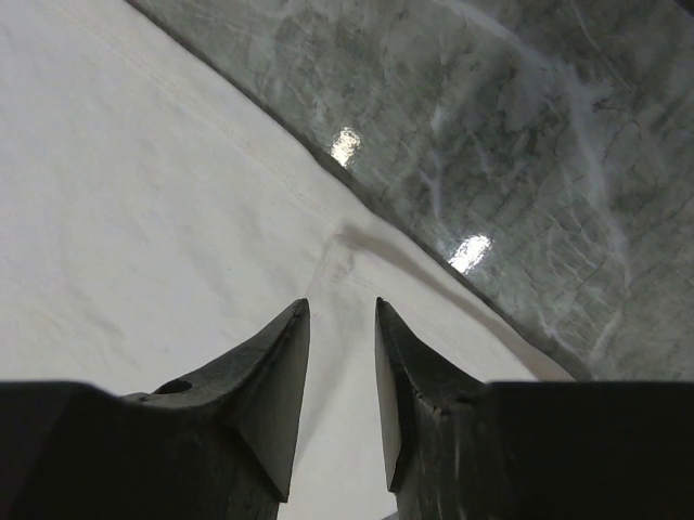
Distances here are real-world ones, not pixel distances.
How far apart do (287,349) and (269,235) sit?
92 millimetres

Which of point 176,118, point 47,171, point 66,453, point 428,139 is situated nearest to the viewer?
point 66,453

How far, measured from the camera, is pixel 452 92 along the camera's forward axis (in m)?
0.15

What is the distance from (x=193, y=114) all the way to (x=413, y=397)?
0.16 metres

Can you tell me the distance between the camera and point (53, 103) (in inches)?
7.62

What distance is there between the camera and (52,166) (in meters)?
0.21

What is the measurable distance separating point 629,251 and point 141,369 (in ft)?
0.90

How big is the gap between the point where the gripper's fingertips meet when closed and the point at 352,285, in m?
0.05

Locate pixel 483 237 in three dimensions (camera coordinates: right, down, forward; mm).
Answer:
(50, -8, 169)

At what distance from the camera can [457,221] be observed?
0.552 ft

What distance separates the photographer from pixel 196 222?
0.20 meters

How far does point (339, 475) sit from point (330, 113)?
21.4cm

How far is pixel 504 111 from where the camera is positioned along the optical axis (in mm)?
145

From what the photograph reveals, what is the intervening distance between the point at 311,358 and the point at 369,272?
0.06 meters

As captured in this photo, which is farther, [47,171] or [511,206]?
[47,171]

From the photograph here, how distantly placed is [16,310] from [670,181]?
36.2 centimetres

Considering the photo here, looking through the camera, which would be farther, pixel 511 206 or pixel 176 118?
pixel 176 118

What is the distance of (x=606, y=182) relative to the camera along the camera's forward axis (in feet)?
0.48

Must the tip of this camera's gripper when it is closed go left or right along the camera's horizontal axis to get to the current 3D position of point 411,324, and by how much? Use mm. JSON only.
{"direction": "right", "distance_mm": 31}

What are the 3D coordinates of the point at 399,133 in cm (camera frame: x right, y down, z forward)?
(1.6, -4.6, 15.8)

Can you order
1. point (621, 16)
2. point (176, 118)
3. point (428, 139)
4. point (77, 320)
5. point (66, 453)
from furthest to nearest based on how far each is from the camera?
point (77, 320) > point (176, 118) > point (428, 139) > point (621, 16) > point (66, 453)

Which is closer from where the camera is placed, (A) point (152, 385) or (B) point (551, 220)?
(B) point (551, 220)

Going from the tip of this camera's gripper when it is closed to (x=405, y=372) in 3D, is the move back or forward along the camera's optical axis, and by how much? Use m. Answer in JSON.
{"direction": "back", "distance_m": 0.065}

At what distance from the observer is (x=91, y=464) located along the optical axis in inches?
1.46

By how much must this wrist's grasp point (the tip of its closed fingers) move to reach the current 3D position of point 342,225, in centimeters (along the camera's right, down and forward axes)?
(-0.1, -3.2, 3.3)

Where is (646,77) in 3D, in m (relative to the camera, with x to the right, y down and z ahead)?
(0.090, -0.056, 0.130)

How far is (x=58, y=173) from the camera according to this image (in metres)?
0.21
